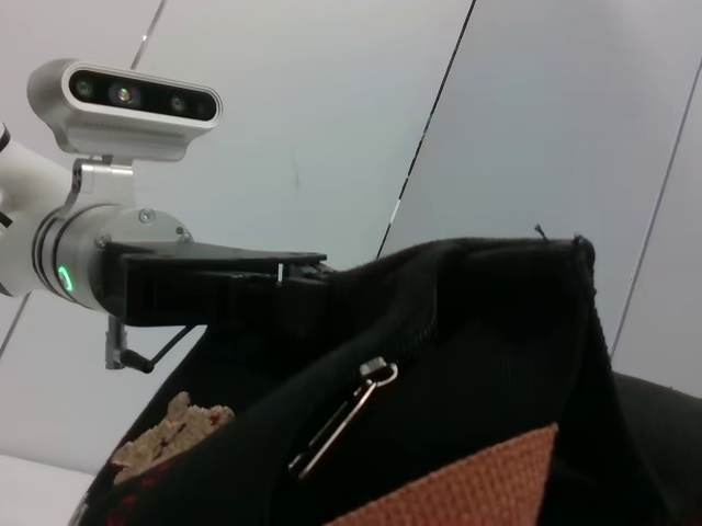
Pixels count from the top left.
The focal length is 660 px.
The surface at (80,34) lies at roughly 75.0 cm from the camera.
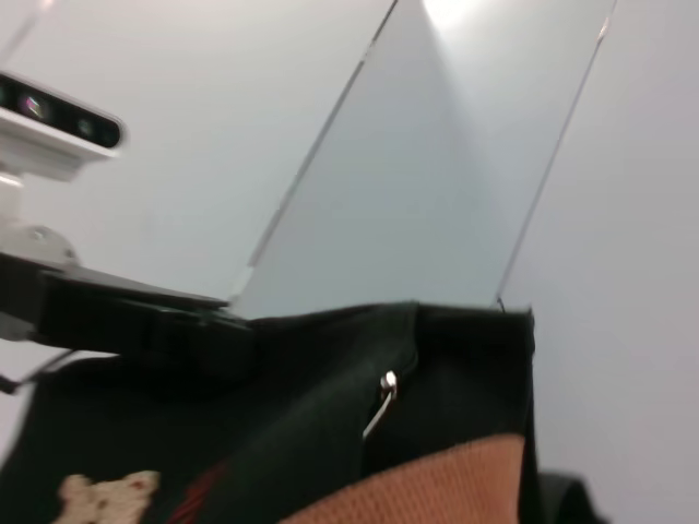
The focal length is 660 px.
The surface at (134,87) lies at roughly 84.4 cm from the camera.
